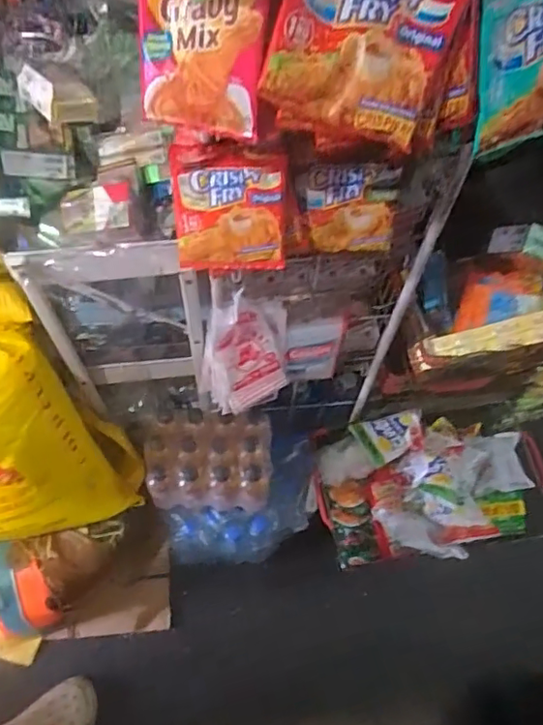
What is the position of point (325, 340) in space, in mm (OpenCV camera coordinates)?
(89, -31, 979)

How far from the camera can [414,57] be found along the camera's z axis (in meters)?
0.50

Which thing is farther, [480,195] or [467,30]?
[480,195]

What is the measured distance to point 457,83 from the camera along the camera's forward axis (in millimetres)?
536

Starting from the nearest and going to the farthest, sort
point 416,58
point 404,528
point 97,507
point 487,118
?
1. point 416,58
2. point 487,118
3. point 97,507
4. point 404,528

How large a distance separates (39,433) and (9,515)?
0.600ft

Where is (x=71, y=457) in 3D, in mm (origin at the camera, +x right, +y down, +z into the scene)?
(-356, 170, 984)

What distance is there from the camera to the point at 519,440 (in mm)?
1326

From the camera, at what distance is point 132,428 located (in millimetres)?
1292

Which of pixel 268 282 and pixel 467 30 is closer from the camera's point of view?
pixel 467 30

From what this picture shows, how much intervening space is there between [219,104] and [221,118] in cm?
1.1

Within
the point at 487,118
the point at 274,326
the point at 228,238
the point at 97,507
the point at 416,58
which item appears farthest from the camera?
the point at 97,507

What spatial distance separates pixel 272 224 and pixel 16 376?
17.90 inches

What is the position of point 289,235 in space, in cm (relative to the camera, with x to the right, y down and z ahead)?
(2.0, -14.0, 69.1)

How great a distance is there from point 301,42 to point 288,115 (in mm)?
50

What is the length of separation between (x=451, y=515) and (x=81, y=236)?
867mm

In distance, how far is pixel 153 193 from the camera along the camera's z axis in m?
0.84

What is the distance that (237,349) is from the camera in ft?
2.96

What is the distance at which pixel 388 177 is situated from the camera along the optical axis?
688mm

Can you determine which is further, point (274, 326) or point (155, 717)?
point (155, 717)

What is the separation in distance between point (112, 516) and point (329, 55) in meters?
0.90

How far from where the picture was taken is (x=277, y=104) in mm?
501

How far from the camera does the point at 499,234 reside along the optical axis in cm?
104.1
